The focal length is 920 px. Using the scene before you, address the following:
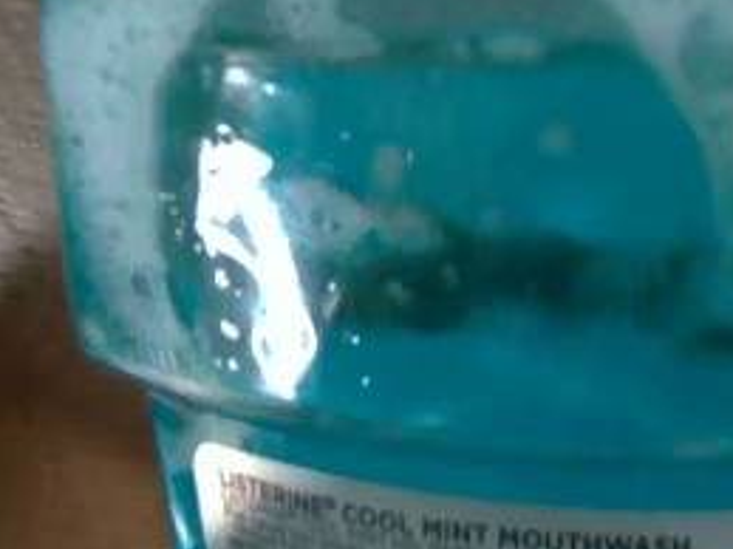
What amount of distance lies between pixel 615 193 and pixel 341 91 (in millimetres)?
16

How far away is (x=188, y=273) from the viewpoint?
5.9 cm

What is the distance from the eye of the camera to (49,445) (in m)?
0.12

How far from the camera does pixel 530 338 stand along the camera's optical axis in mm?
51

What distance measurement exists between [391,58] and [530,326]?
0.055 ft

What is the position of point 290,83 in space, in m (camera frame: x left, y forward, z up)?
(0.004, 0.053, 0.011)

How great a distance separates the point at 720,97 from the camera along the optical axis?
4.6 cm

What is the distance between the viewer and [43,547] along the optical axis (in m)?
0.12

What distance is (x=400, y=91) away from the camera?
5.1cm

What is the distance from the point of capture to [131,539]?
0.393 ft

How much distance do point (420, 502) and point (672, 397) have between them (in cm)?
1.6

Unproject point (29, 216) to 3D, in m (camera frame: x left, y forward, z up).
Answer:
(0.035, 0.108, 0.006)

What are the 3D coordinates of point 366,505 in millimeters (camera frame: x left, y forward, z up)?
(0, 57, -14)

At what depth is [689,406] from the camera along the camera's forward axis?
4.9 centimetres

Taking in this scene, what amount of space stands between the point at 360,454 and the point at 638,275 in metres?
0.02

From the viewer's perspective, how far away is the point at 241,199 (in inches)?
2.22
